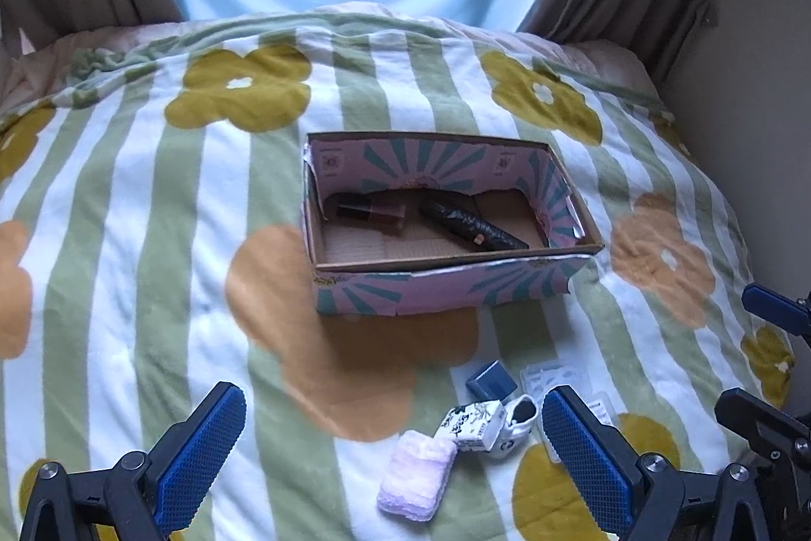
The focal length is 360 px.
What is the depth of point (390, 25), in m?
0.564
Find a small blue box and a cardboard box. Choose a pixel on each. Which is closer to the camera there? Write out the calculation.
Small blue box: at (492, 382), depth: about 34.1 cm
Cardboard box: at (514, 184), depth: about 47.4 cm
Comparison: 34.1 < 47.4
Answer: small blue box
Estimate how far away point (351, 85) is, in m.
0.500
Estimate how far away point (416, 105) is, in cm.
49.4
